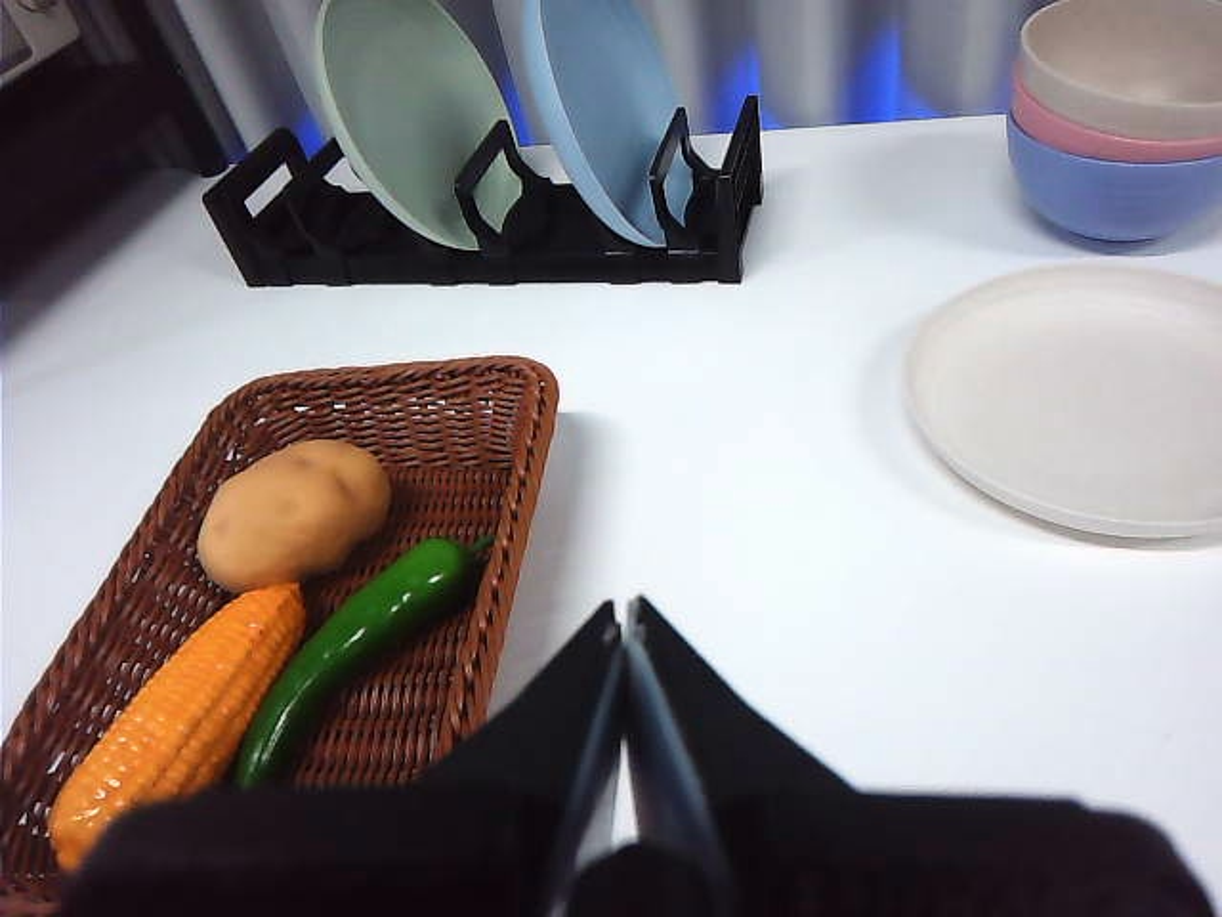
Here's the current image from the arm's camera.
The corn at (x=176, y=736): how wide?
1.9 inches.
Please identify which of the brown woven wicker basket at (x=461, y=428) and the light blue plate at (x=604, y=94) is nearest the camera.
The brown woven wicker basket.
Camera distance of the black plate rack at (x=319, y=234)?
25.9 inches.
